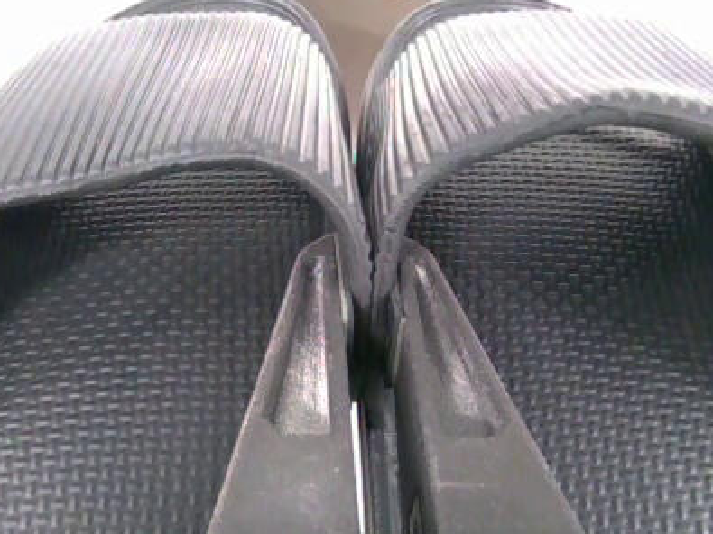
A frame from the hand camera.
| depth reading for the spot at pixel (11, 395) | 4.9 inches |
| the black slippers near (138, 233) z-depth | 5.3 inches |
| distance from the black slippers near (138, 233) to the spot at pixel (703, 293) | 5.1 inches |
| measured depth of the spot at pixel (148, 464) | 4.6 inches |
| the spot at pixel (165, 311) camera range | 5.1 inches |
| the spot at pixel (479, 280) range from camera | 5.4 inches |
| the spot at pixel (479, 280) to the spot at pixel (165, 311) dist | 2.8 inches |
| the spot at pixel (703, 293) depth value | 5.4 inches |
